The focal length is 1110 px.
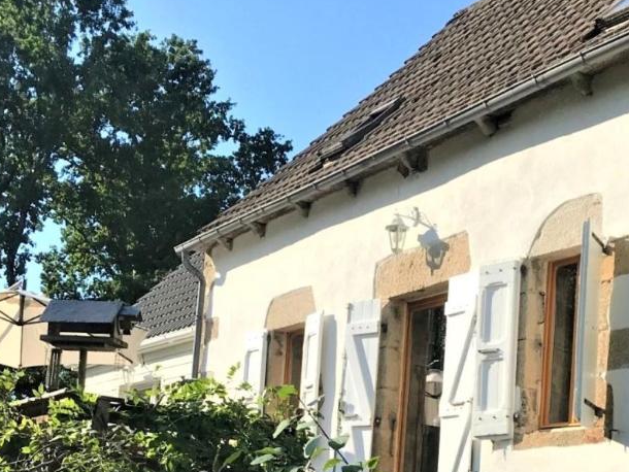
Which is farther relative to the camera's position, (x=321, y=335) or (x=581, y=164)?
(x=321, y=335)

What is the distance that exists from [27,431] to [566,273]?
3.53m

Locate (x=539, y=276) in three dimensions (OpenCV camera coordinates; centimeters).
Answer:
(137, 25, 668)

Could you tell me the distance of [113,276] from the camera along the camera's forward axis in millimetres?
25786

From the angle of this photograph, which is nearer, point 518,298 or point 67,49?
point 518,298

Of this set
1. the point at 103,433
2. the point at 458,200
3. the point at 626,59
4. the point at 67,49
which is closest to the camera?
the point at 103,433

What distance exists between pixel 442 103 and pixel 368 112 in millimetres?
2016

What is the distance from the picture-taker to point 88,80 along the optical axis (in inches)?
1022

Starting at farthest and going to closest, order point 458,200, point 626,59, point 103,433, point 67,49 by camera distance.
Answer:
point 67,49
point 458,200
point 626,59
point 103,433

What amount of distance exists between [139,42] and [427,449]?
2069 cm

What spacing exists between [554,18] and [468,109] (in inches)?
63.8

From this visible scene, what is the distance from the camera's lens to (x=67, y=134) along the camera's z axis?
25.7m

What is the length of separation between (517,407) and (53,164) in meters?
21.1

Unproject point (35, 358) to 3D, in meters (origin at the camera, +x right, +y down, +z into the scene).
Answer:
(-2.32, 1.02, 9.39)

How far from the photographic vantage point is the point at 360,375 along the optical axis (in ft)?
26.4

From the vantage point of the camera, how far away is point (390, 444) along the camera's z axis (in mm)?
7887

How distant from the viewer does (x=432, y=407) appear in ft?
25.7

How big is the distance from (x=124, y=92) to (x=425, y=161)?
62.8ft

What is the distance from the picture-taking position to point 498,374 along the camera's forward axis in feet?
21.6

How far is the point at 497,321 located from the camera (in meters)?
6.68

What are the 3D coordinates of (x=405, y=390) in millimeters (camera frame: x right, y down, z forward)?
(662, 1120, 7993)

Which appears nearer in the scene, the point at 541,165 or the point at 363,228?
the point at 541,165

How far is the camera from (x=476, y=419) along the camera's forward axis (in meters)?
6.67
